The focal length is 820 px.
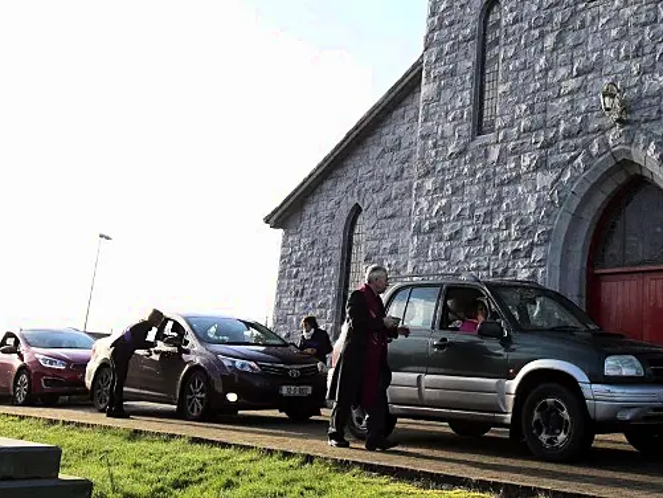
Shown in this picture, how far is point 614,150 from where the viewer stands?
1199 cm

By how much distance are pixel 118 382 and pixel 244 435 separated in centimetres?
340

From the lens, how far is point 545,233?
12737 millimetres

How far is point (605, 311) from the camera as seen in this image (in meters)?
12.4

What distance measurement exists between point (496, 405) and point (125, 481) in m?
3.74

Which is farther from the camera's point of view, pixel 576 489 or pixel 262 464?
pixel 262 464

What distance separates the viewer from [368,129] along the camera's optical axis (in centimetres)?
1748

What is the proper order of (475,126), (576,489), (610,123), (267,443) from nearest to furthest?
(576,489)
(267,443)
(610,123)
(475,126)

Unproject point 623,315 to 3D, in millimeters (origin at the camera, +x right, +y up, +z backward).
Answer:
(4365, -997, -12193)

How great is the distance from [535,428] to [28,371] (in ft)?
33.3

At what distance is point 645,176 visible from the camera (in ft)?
39.3

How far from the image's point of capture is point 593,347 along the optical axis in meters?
7.61

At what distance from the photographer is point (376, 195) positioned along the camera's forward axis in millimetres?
17246

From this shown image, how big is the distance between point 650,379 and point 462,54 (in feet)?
28.3

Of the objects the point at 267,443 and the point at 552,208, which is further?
the point at 552,208

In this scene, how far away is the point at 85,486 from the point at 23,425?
20.5ft

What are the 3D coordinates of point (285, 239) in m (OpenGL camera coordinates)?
(-1.09, 0.23, -19.22)

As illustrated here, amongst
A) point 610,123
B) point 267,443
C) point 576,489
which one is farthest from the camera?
point 610,123

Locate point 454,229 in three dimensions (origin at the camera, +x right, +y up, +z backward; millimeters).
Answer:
(2111, 329, -14023)

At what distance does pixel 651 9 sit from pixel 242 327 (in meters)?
7.68

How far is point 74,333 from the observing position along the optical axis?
16.8 m

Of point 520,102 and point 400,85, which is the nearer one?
point 520,102

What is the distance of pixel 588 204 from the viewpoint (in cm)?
1250
